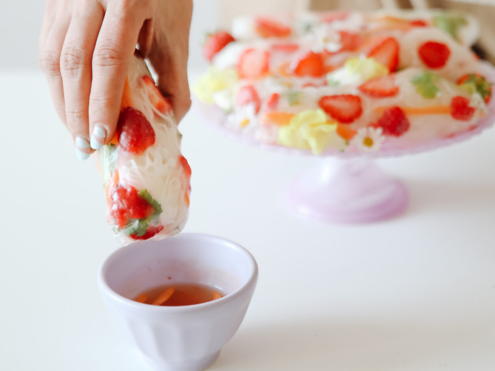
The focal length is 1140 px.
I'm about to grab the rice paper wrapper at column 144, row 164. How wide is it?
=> 0.054 metres
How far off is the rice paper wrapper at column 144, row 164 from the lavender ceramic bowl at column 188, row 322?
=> 0.097 metres
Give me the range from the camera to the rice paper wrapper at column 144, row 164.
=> 0.689 metres
